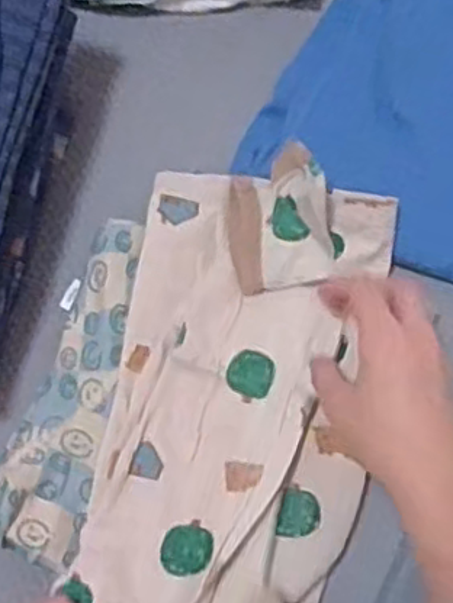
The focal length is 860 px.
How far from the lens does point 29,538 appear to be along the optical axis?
0.487 metres

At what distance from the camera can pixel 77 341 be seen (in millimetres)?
519

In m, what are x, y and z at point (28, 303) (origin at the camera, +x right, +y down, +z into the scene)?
(-0.127, 0.002, 0.551)

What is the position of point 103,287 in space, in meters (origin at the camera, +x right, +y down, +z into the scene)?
(-0.075, -0.008, 0.526)

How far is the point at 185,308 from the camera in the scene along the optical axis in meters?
0.522

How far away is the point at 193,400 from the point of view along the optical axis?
509 mm

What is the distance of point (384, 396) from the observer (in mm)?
423

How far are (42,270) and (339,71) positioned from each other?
0.235m

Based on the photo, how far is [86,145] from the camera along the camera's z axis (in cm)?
57.7

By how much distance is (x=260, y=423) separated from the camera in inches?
19.93

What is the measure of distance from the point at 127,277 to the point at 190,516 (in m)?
0.151

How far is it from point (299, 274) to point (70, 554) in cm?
21.1

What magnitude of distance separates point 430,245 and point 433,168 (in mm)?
52

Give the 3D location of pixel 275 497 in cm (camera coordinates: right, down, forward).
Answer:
(2.8, 11.1, 48.2)

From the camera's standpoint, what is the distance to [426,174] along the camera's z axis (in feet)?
1.829

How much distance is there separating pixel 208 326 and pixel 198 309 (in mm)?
13

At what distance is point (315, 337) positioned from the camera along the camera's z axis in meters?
0.516
